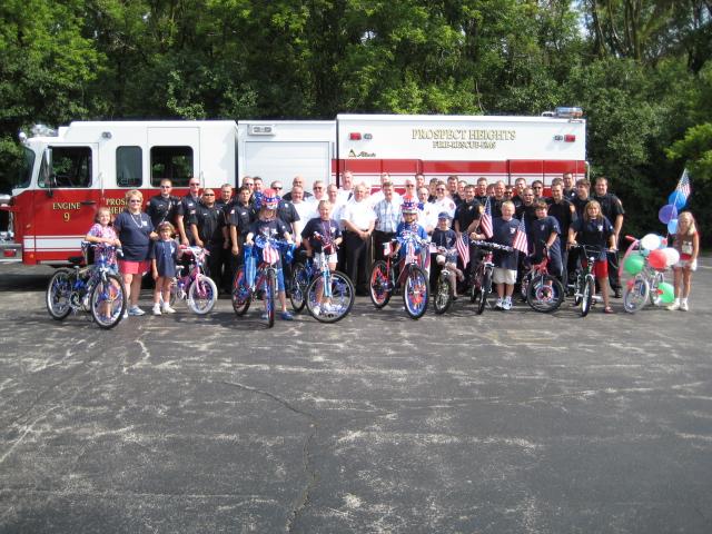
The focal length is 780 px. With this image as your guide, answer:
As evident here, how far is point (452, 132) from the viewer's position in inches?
578

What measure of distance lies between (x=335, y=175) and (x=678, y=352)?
740 centimetres

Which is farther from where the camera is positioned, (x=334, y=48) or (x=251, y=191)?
(x=334, y=48)

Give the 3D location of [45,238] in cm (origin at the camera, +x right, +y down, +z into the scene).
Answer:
(-568, -52, 1430)

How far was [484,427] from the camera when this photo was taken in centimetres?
584

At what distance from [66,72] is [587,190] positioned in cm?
2270

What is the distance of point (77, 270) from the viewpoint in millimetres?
10617

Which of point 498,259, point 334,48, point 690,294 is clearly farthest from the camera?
point 334,48

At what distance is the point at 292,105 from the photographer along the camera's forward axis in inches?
1061

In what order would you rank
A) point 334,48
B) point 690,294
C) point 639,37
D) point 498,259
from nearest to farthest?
point 498,259 < point 690,294 < point 334,48 < point 639,37

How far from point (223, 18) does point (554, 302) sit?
66.8 feet

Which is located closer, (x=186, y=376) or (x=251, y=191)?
(x=186, y=376)

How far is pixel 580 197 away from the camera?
40.9 feet

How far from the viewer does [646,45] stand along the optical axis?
35469 mm

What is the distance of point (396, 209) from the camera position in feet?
41.2

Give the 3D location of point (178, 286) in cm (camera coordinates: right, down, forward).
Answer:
(-260, 29, 1147)

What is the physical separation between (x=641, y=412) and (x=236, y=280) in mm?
5878

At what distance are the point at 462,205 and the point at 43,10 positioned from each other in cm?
2279

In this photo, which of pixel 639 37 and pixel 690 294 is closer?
pixel 690 294

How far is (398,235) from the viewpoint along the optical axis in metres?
11.4

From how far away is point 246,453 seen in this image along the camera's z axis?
5273mm

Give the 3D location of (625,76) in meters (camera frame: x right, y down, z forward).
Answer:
(9.57, -6.77, 27.77)

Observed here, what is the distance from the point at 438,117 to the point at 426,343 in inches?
261
